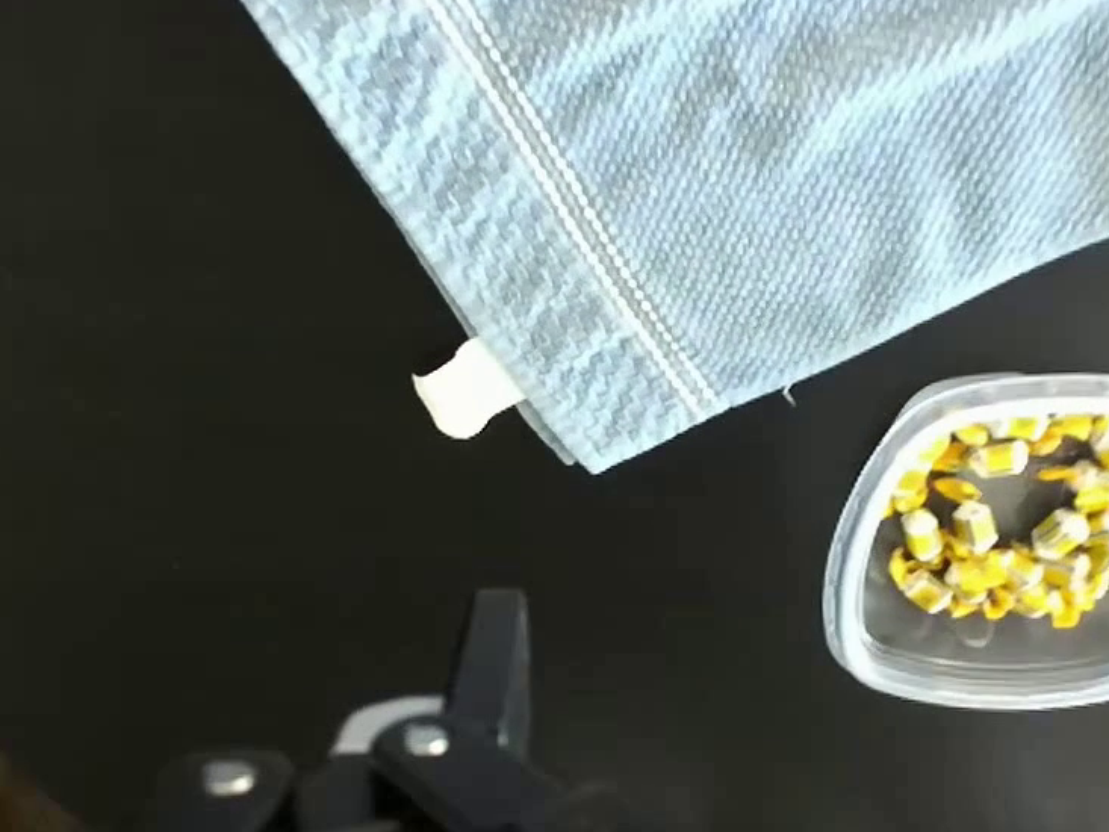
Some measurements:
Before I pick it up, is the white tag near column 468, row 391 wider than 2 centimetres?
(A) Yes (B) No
A
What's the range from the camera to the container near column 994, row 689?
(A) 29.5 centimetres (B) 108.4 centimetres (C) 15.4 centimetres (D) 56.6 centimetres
D
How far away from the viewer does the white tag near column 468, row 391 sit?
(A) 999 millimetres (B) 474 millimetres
B
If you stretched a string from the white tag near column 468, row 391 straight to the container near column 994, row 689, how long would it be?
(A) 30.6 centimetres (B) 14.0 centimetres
A
